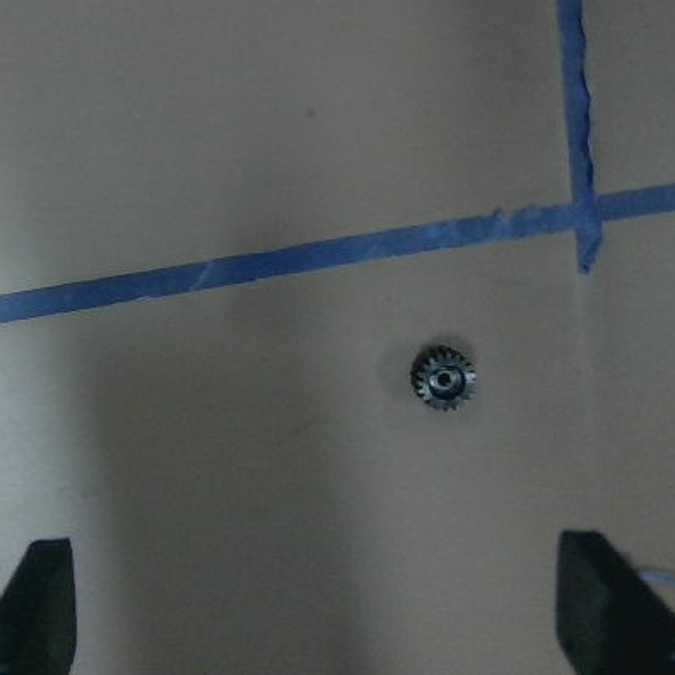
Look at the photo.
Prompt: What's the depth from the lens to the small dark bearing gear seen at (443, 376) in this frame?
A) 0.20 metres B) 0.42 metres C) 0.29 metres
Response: C

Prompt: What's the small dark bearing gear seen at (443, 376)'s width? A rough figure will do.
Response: 0.02 metres

